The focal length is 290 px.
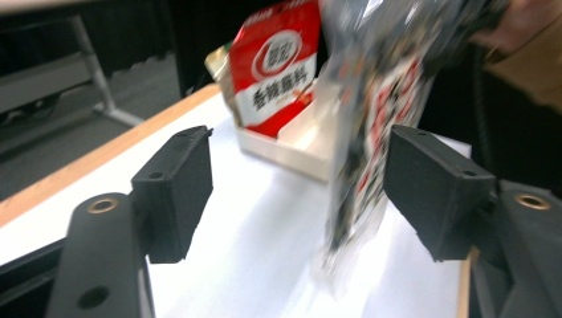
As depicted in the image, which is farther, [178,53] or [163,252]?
[178,53]

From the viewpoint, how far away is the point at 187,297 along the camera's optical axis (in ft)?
0.96

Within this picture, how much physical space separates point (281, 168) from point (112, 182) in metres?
0.25

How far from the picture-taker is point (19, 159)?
4.774 ft

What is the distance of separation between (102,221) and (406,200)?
89 millimetres

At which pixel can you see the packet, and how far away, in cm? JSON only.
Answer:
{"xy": [279, 70], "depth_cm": 42.4}

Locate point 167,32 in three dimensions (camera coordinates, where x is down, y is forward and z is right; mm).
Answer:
(-1137, 2557, -1012)

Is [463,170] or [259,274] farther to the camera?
[259,274]

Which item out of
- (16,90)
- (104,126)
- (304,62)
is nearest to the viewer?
(304,62)

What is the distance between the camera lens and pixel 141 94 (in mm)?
2057

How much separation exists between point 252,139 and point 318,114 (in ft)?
0.46

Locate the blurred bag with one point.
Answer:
(371, 133)

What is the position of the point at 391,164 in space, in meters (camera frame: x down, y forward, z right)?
(0.002, 0.106, 0.041)

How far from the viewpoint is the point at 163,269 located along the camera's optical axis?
0.32 metres

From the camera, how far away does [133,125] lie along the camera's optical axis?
1.70 m

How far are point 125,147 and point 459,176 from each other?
521 millimetres

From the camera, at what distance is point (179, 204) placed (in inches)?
3.13

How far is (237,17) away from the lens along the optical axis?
3.997 ft

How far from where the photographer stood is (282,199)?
40.5cm
